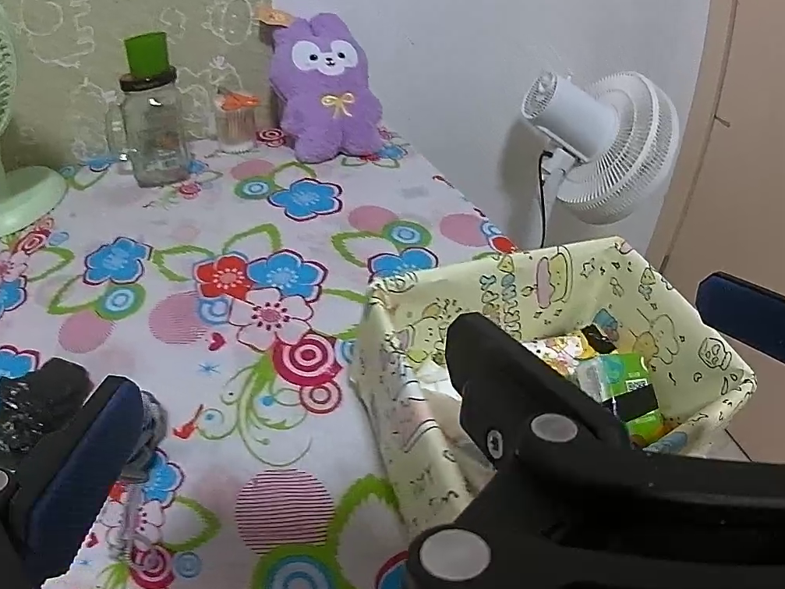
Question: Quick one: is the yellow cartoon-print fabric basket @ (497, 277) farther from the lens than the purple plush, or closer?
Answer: Closer.

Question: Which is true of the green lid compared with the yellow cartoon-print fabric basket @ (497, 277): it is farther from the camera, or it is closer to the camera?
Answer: Farther.

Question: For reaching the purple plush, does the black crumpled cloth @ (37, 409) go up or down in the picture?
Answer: Up.

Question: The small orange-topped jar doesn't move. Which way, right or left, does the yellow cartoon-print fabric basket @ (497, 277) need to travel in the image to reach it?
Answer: Left.

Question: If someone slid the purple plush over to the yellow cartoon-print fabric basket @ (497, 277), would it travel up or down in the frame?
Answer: Down.

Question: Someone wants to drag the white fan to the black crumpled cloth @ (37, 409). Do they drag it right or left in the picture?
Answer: Left.

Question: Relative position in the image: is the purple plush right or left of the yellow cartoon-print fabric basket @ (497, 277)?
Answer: Left.

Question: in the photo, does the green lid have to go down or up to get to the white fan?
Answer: Down.

